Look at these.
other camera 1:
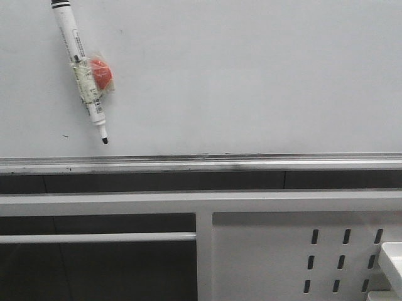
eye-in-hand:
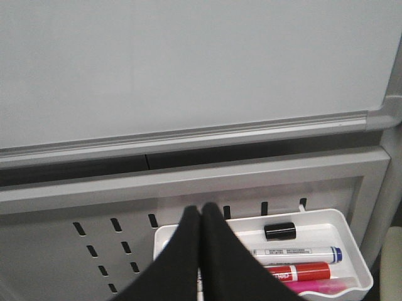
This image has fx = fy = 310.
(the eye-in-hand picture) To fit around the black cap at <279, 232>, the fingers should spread 17 millimetres.
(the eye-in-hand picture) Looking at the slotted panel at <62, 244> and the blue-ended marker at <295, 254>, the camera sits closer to the blue-ended marker.
